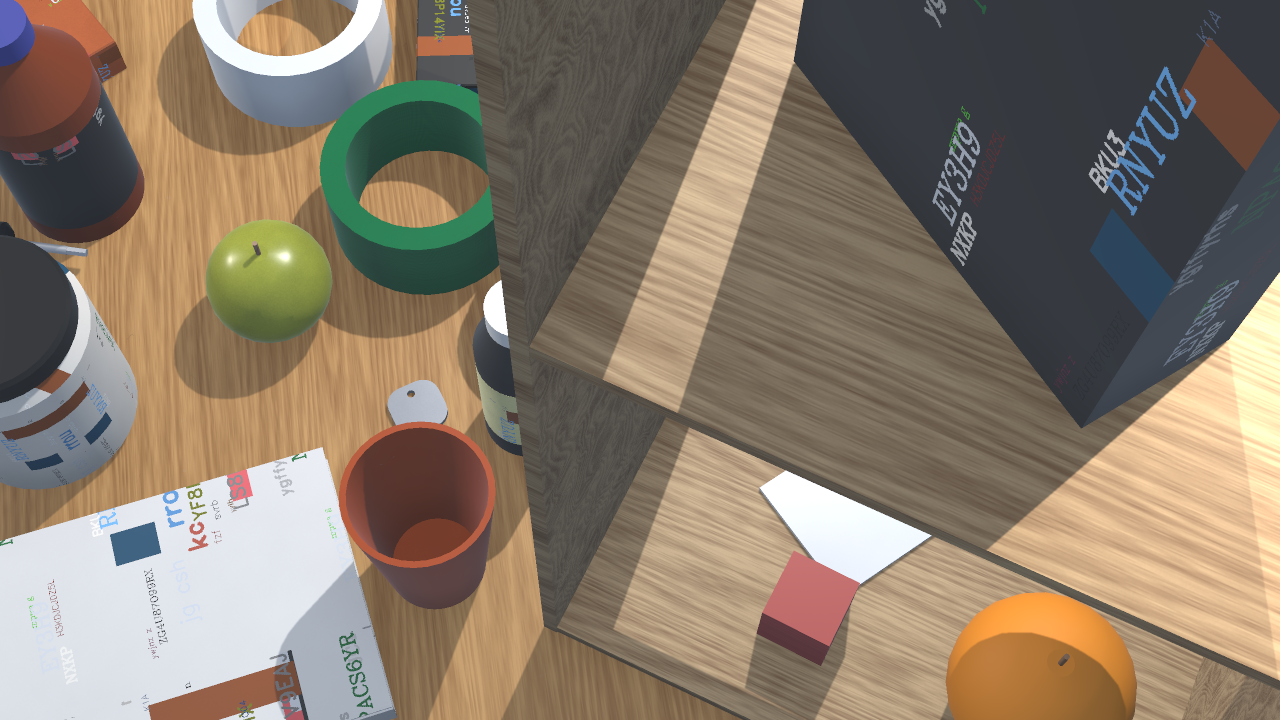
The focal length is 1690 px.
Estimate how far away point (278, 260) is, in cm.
82.6
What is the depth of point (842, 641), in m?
0.799
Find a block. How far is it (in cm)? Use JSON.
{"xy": [807, 608], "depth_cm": 77.1}
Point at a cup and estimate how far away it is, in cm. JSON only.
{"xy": [421, 510], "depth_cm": 81.6}
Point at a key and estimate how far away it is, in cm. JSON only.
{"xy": [418, 404], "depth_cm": 85.3}
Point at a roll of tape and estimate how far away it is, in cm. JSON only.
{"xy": [389, 139], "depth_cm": 90.0}
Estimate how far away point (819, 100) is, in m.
0.567
